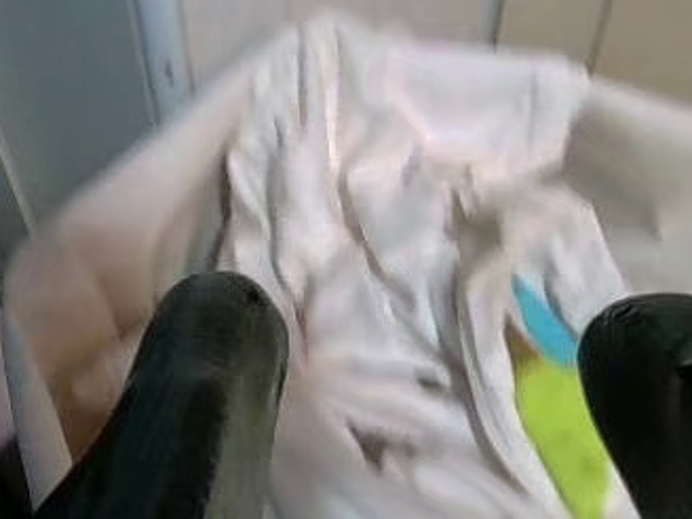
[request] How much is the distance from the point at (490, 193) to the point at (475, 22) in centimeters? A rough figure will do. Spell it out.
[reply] Nineteen centimetres.
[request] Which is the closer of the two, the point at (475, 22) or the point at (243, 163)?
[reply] The point at (243, 163).
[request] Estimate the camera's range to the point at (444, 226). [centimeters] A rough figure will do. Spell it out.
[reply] Thirty centimetres.
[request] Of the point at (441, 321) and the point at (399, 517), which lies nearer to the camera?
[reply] The point at (399, 517).
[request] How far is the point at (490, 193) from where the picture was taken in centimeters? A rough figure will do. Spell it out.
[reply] Thirty centimetres.
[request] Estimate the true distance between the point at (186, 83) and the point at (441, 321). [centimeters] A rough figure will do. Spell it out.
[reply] Thirteen centimetres.
